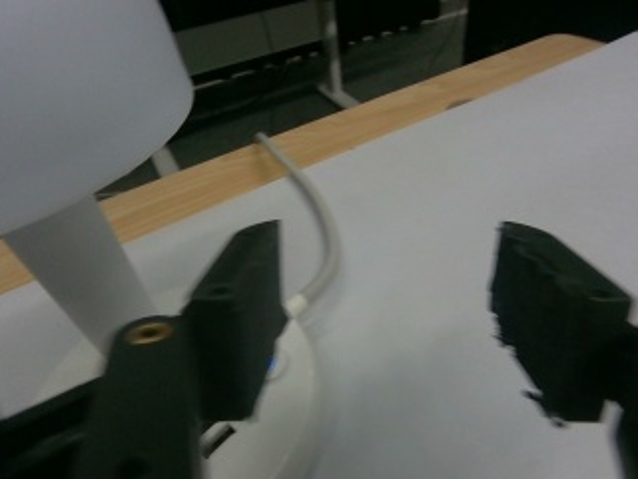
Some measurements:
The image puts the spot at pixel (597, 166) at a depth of thirty centimetres.
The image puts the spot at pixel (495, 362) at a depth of twenty centimetres.
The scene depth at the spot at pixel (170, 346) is seven centimetres.
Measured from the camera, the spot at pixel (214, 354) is eight centimetres away.
